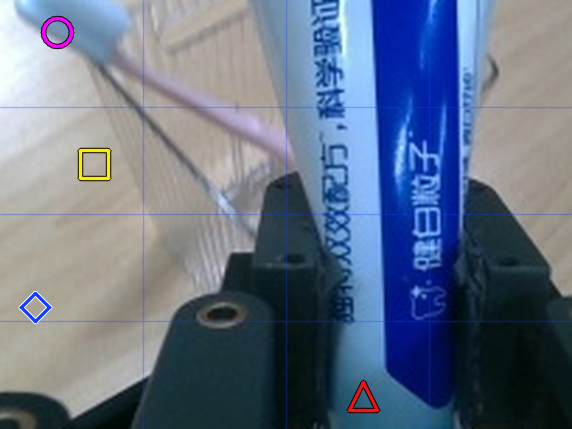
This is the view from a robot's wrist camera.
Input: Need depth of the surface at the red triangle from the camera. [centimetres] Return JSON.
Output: {"estimate_cm": 8.6}
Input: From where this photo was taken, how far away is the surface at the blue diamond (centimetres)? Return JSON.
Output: {"estimate_cm": 26.8}
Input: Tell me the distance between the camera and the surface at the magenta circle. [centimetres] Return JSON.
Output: {"estimate_cm": 16.6}
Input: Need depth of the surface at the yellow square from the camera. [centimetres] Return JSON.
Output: {"estimate_cm": 30.9}
